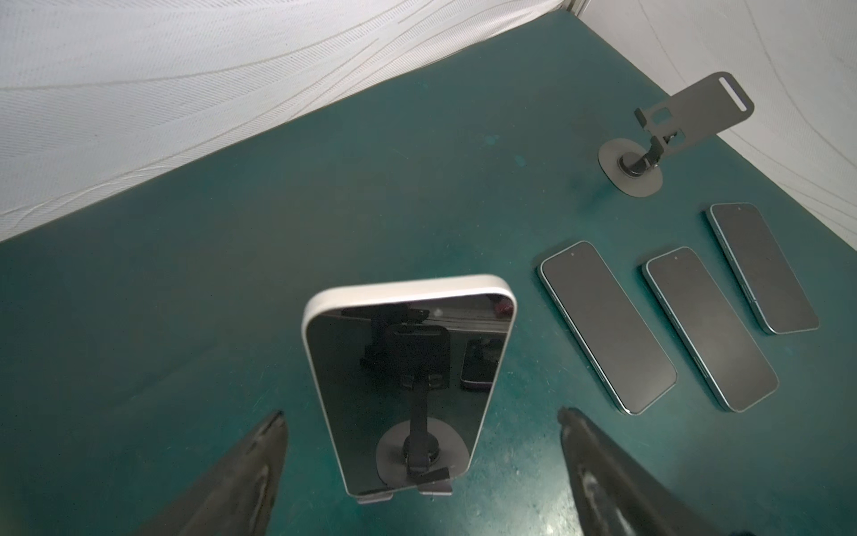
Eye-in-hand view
### Distance the end effector must still advance to come level with the phone near (626, 354), in inches? Format: JSON
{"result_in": 5.8}

### Tell me the sideways distance I'd have to cover to line up with the phone near (626, 354). (in inches) Format: JSON Count right as positive.
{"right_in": 7.3}

